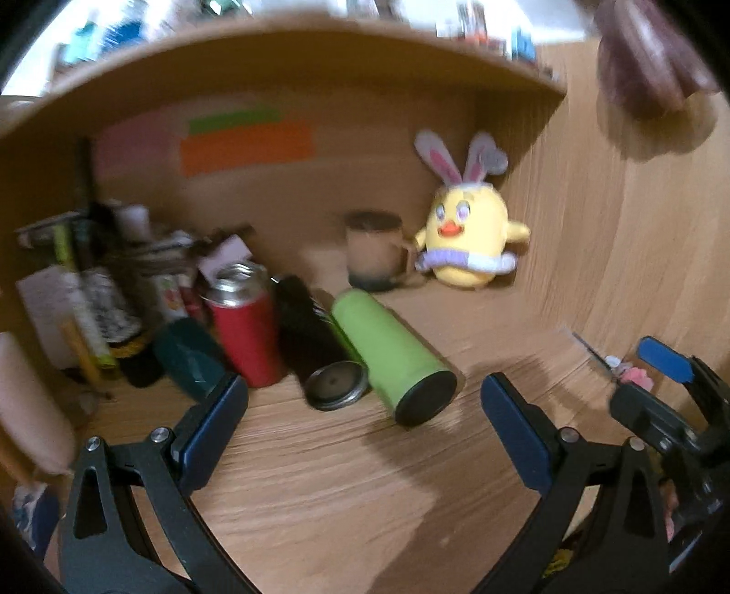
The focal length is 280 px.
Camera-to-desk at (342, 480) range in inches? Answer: 8 in
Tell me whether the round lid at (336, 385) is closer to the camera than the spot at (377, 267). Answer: yes
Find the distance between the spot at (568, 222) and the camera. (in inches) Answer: 13 in
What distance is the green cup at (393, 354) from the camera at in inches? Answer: 10 in
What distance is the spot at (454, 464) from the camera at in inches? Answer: 8 in
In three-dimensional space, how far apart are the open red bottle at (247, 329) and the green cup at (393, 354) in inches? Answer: 5 in
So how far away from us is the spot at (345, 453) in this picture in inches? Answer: 9 in
